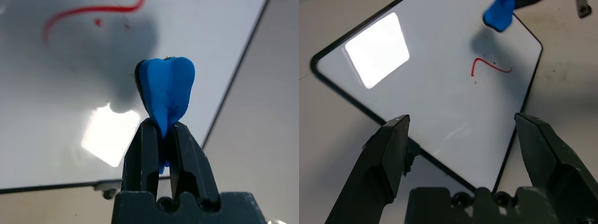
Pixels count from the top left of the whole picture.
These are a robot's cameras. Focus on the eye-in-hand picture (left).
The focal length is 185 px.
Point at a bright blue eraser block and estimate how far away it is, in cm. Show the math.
Pixel: (167, 91)
Endpoints: (162, 59), (172, 124)
Span in the image = sqrt((172 - 162)^2 + (124 - 59)^2) = 66 px
Physical span ≈ 4.0 cm
Depth = focal length * physical span / span in the image = 185 * 4.0 / 66 = 11.2 cm
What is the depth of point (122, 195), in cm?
6.3
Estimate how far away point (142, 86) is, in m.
0.109
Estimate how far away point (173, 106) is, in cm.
11.4
